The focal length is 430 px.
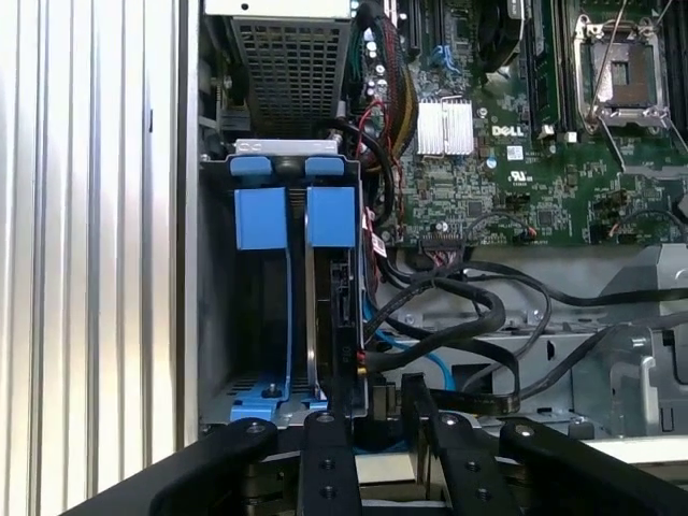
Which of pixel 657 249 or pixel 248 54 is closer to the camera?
pixel 248 54

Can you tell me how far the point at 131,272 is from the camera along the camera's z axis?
32.4 cm

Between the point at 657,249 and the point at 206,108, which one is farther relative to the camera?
the point at 657,249

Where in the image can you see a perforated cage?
(289, 75)

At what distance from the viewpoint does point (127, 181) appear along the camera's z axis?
1.084 ft

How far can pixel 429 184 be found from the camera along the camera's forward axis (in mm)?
330

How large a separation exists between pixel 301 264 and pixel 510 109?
0.244 metres

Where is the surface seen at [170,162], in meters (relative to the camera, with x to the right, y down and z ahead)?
(-0.137, -0.080, 0.337)

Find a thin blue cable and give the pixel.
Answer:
[447,375]

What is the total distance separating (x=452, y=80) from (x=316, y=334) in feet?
0.835

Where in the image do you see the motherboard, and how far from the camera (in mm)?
[516, 161], 340 mm

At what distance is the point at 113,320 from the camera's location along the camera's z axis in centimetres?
31.8

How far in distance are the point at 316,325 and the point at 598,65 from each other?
0.339 meters

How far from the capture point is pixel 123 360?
0.316m

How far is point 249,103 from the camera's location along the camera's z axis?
0.228 metres

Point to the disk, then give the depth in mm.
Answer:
[334, 311], 184 mm

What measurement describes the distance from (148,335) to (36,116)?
0.191m

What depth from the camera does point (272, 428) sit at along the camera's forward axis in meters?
0.107

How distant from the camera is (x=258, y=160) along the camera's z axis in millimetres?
179

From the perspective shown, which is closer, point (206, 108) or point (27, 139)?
point (206, 108)

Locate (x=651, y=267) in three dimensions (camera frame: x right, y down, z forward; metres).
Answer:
(0.193, 0.002, 0.264)
